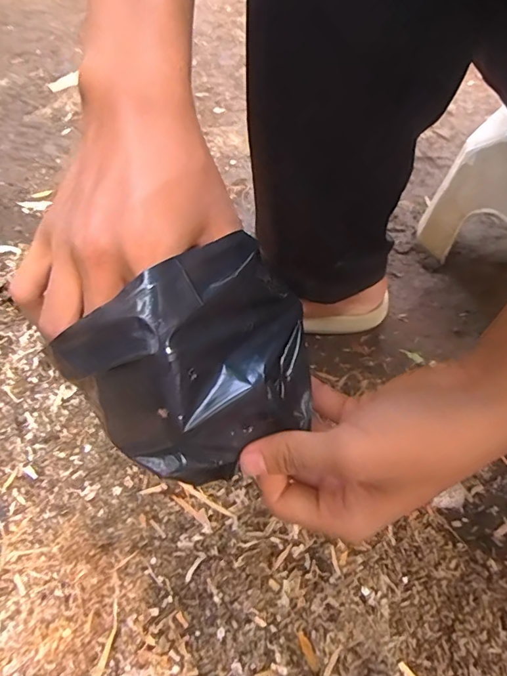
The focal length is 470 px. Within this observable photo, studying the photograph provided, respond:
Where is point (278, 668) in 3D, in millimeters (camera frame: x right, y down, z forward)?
(16, 214, 303)

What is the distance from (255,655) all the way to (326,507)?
0.16 m

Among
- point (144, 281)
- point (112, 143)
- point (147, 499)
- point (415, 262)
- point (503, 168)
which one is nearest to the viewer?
point (144, 281)

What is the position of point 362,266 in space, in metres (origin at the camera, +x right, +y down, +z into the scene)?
(0.098, -0.065, 0.422)

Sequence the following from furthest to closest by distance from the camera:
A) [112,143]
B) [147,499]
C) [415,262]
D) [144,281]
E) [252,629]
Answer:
1. [415,262]
2. [147,499]
3. [252,629]
4. [112,143]
5. [144,281]

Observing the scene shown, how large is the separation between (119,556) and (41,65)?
2.625ft

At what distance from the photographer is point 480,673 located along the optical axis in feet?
1.12

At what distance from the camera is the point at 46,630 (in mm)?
344

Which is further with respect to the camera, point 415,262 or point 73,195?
point 415,262

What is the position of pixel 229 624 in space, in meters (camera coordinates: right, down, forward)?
(-0.017, 0.205, 0.335)

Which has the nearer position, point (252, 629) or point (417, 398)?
point (417, 398)

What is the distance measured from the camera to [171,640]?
0.35 metres

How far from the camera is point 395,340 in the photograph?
1.698 ft

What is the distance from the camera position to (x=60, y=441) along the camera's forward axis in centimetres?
43.9

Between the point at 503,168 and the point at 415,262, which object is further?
the point at 415,262

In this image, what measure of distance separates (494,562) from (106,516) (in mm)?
332

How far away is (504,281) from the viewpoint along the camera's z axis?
557 millimetres

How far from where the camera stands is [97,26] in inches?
9.13

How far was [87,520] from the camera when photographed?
39.3cm

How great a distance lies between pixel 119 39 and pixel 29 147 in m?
0.55

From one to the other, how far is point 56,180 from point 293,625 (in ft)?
1.96

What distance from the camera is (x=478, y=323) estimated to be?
0.52 m

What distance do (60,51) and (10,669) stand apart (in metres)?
0.91
